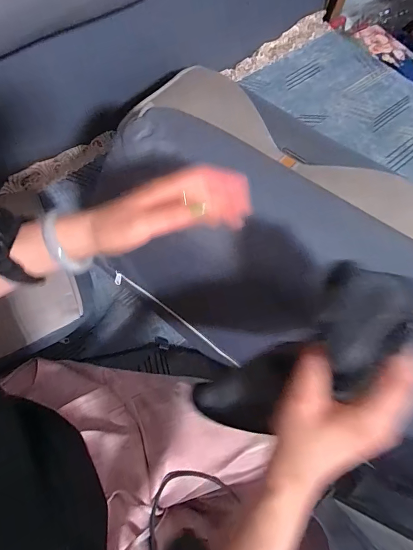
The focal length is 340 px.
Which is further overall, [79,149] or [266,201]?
[79,149]

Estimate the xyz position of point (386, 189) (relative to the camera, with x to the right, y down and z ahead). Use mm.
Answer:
(309, -156, 609)

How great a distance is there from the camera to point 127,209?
0.946 ft

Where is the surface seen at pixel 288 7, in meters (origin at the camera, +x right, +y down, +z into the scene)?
(0.220, -0.742, 0.875)

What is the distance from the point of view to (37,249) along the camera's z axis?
0.317 meters

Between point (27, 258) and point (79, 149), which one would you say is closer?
point (27, 258)

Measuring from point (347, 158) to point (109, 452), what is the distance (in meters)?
0.614

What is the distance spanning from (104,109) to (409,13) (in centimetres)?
137.4

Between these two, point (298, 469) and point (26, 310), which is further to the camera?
point (26, 310)

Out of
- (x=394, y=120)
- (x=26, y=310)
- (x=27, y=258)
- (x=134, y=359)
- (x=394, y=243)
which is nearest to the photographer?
(x=27, y=258)

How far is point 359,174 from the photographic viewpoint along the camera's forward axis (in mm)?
625

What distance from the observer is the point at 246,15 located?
796 millimetres

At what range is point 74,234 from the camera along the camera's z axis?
0.301 meters

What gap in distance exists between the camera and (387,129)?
83.3 cm

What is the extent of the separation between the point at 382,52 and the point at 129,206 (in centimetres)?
135.2

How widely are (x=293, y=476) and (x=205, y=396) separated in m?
0.108

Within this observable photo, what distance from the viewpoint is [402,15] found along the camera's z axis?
4.318ft

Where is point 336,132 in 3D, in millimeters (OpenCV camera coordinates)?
(316, -362, 836)

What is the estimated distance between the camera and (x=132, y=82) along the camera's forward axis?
0.782 m

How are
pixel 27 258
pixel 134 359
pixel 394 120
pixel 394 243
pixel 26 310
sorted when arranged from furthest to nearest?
pixel 394 120 > pixel 134 359 > pixel 26 310 > pixel 394 243 > pixel 27 258

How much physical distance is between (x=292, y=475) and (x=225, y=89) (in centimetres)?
63.5

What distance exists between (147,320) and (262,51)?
801 mm

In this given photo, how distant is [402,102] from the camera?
0.864 meters
